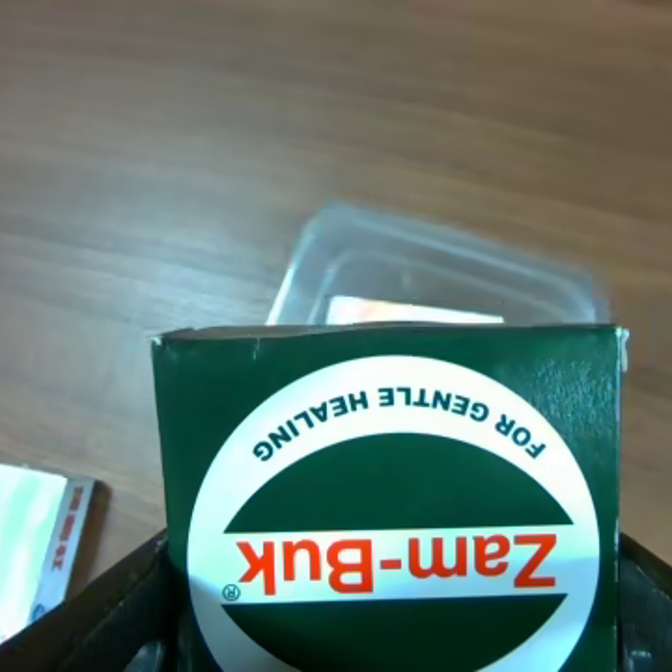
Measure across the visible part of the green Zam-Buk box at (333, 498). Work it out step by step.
Real size ≈ 6.2 cm
Edges: (167, 498), (616, 498)
Apparent size = 616 - 167 = 449 px
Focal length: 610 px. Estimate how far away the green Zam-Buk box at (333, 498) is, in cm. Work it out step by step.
Depth = focal length × real size / apparent size = 610 × 6.2 / 449 = 8.4 cm
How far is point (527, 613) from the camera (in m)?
0.083
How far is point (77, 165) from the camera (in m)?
0.406
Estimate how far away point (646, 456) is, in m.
0.313
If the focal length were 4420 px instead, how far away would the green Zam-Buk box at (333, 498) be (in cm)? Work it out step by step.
Depth = focal length × real size / apparent size = 4420 × 6.2 / 449 = 61.0 cm
